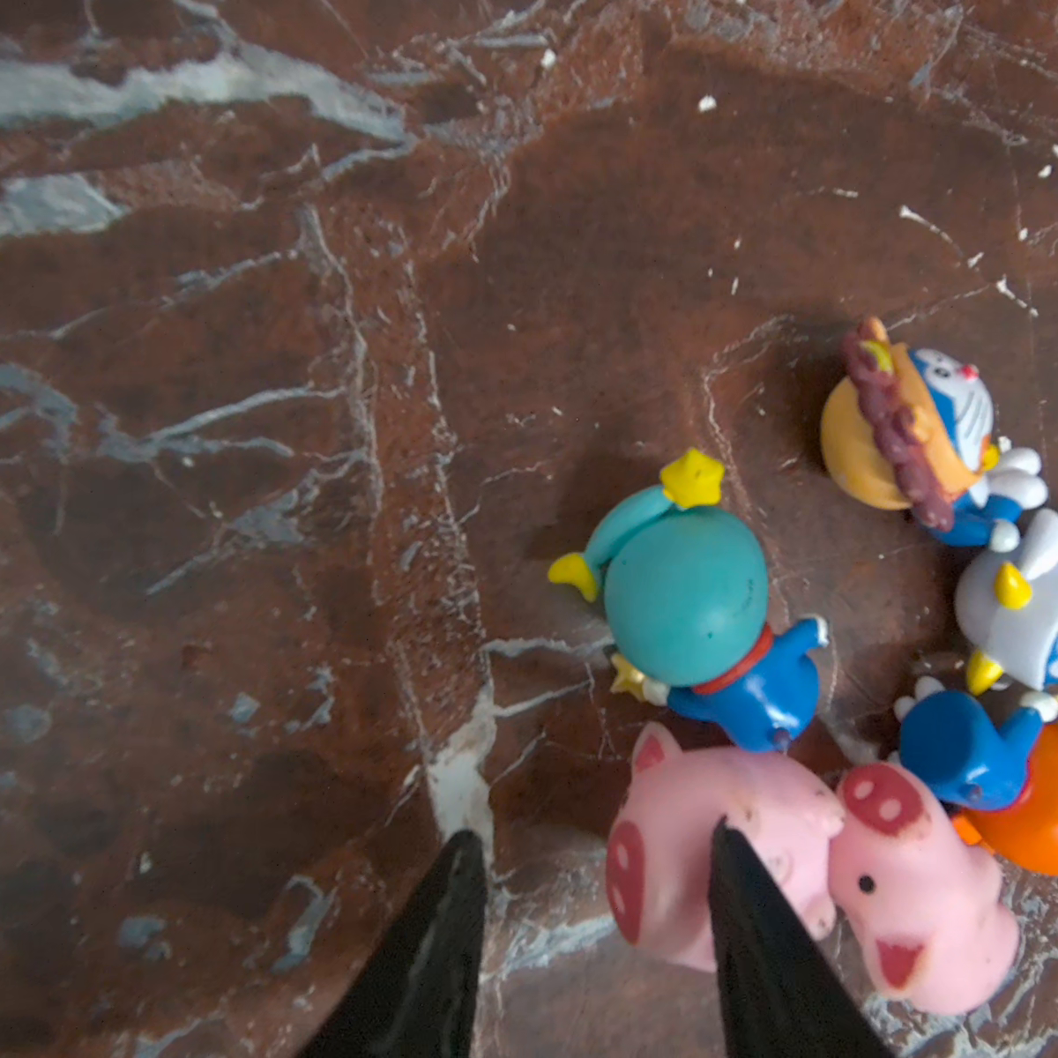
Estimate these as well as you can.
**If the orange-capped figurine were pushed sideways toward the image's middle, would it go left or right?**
Left

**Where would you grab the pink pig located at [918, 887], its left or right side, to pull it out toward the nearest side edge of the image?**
Right

